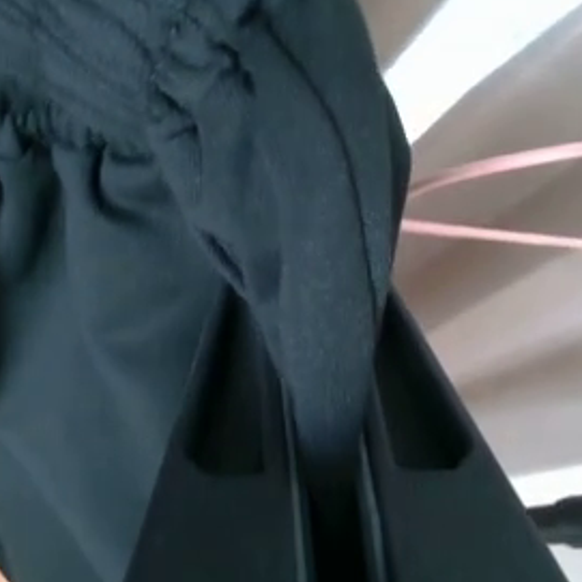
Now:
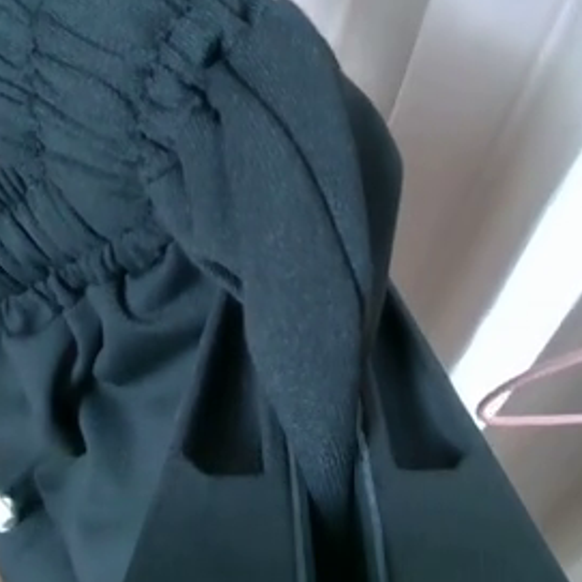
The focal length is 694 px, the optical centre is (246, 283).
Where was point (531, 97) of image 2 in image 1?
out of view
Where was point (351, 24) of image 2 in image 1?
out of view
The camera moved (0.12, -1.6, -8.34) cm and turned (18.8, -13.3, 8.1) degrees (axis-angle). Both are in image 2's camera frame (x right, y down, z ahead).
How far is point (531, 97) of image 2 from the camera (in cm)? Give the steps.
In image 1: out of view, so can't triangulate
Estimated depth ≈ 74.8 cm
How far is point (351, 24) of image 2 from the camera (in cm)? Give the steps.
In image 1: out of view, so can't triangulate
Estimated depth ≈ 97.3 cm
